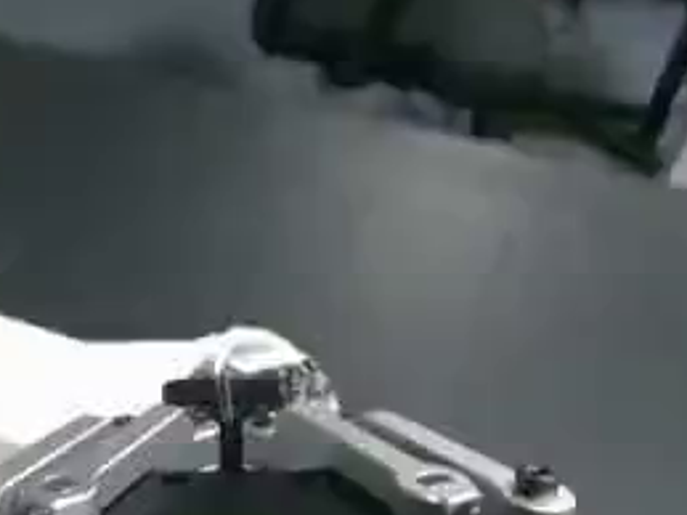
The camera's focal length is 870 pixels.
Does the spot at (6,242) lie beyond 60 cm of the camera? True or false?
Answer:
False.
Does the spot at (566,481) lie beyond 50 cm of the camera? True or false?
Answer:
False.
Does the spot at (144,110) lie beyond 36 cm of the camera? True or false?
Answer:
True.
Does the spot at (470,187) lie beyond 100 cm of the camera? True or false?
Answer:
False.
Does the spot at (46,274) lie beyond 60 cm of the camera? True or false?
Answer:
False.
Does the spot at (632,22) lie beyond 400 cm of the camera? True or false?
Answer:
False.
